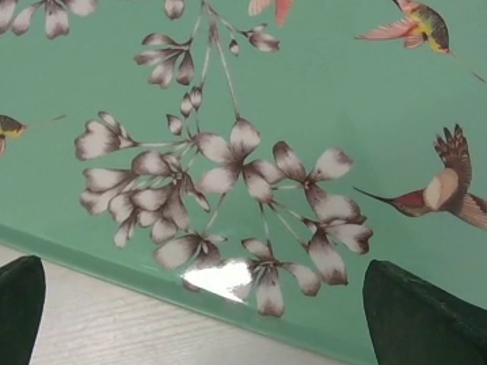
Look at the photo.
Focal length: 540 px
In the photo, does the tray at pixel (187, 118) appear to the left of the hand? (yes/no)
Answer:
Yes
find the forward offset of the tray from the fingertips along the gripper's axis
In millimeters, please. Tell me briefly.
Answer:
Approximately 160 mm.
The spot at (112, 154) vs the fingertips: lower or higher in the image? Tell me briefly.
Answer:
In the image, the spot at (112, 154) appears higher than the fingertips.
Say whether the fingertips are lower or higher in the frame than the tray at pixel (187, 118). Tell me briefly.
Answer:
In the frame, the fingertips appear lower than the tray at pixel (187, 118).
